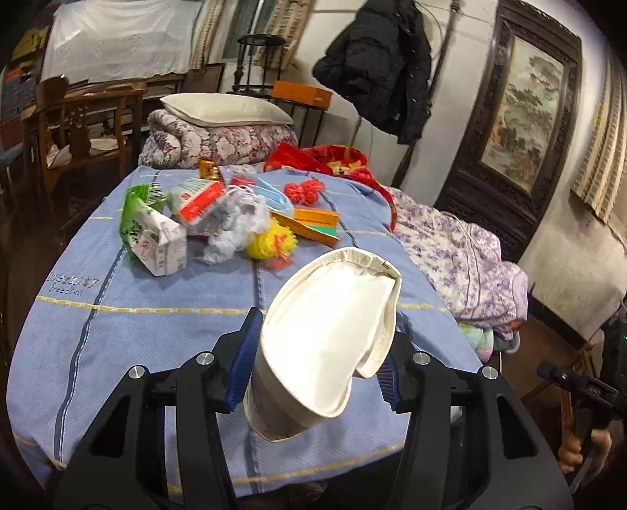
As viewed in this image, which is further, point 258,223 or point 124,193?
point 124,193

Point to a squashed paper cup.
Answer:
(325,337)

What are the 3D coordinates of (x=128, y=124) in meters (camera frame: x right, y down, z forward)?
(-2.102, -1.429, 1.840)

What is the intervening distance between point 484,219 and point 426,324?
3.770 ft

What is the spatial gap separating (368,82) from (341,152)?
0.404m

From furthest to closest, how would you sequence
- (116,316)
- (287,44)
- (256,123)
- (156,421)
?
(287,44), (256,123), (116,316), (156,421)

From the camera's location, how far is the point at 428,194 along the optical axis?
55.50 inches

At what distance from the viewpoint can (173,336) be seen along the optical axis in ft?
0.537

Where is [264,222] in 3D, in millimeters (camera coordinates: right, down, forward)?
(-50, -28, 237)

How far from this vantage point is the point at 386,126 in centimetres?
100.6

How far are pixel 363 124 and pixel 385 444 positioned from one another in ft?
5.160

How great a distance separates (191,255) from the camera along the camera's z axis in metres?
0.243

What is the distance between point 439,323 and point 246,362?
0.243m

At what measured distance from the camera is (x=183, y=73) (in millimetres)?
2094

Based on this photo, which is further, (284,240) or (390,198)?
(390,198)

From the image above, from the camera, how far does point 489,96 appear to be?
0.806 metres

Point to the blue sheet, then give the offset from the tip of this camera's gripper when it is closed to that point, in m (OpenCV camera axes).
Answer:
(157,326), offset (-0.132, 0.029, 0.035)

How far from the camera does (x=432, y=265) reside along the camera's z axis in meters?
0.665

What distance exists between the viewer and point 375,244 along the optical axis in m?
0.353
